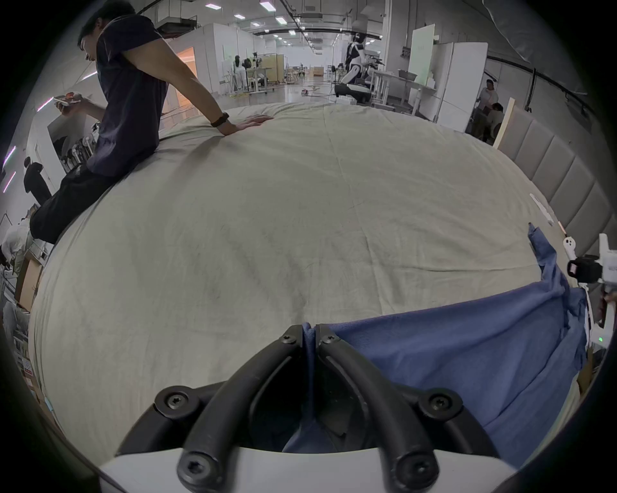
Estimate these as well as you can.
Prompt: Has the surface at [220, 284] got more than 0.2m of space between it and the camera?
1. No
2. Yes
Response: 1. No

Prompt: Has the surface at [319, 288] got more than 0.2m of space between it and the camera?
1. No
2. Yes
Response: 1. No

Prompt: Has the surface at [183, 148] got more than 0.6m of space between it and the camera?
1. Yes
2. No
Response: 2. No

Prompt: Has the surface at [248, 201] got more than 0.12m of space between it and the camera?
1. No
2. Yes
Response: 2. Yes

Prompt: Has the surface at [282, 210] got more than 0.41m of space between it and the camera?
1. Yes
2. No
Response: 2. No

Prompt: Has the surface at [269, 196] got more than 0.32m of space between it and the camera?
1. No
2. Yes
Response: 1. No

